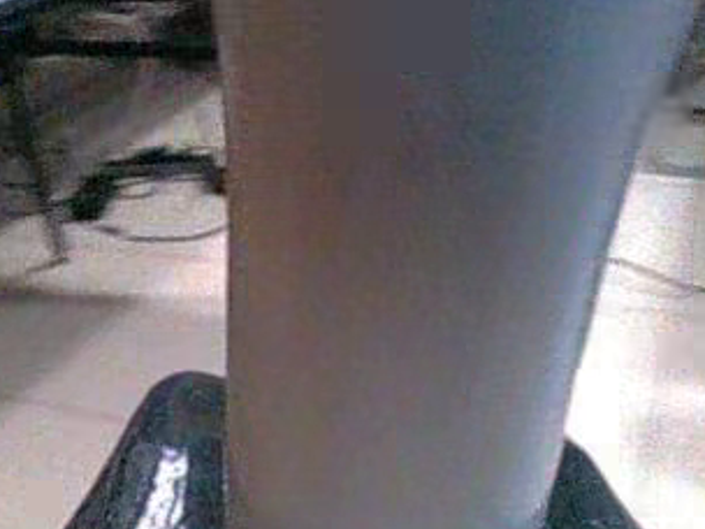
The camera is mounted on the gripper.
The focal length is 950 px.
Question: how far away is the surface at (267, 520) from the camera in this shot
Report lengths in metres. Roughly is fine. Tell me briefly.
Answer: The surface at (267, 520) has a depth from the camera of 0.06 m.

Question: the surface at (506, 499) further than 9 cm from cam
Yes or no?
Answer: no

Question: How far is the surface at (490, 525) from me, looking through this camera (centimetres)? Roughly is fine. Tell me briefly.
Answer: The distance from the camera to the surface at (490, 525) is 6 cm.

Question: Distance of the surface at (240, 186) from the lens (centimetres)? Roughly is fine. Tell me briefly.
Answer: In this image, the depth of the surface at (240, 186) is roughly 6 cm.

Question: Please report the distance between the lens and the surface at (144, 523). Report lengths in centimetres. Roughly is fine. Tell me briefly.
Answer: From the viewpoint of this photo, the surface at (144, 523) is 6 cm away.

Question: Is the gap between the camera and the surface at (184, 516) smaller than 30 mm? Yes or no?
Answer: no

